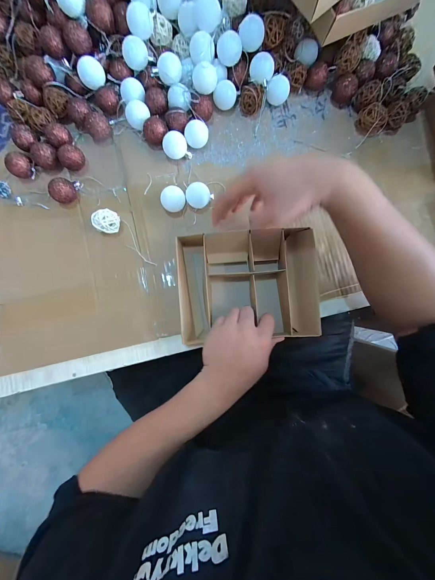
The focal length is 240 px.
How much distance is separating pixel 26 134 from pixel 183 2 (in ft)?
1.030

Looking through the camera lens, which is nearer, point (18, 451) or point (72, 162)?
point (72, 162)

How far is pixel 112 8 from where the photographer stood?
1.176ft

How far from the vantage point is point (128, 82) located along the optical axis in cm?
38.6

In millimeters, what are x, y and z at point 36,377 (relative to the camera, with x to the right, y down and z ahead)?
(-295, 143, 386)

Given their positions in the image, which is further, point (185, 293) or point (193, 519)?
point (185, 293)

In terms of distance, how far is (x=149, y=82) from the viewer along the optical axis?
386 millimetres

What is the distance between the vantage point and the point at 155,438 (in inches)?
11.66

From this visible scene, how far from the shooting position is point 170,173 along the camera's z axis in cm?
40.6

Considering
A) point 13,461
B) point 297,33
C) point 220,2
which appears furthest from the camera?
point 13,461

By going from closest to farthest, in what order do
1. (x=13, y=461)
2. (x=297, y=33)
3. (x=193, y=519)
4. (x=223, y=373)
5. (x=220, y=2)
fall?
(x=193, y=519), (x=223, y=373), (x=220, y=2), (x=297, y=33), (x=13, y=461)

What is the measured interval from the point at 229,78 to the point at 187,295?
375 millimetres

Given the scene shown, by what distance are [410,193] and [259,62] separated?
0.333m

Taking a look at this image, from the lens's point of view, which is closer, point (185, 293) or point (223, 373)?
point (223, 373)

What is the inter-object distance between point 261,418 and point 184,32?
1.960ft

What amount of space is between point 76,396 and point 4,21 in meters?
1.185

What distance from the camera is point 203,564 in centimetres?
17.5

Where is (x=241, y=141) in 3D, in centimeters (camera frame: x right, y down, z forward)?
(4.1, -25.9, 41.3)

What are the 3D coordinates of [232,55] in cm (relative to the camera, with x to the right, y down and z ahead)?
(2.4, -37.1, 37.5)

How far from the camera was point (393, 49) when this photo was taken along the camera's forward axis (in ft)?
1.322

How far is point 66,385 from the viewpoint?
1.072 metres

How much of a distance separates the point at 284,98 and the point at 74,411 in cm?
134.3

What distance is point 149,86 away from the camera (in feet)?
1.269
